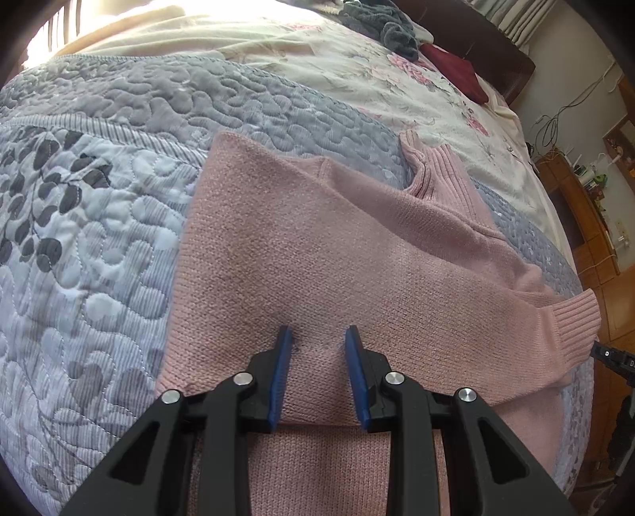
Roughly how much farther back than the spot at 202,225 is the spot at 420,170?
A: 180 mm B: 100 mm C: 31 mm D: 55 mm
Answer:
B
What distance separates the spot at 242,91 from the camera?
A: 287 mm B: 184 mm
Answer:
B
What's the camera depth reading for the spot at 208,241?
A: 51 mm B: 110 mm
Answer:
B
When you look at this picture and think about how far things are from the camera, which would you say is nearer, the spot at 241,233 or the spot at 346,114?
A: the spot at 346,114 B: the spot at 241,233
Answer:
B
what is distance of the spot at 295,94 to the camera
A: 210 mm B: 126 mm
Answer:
A
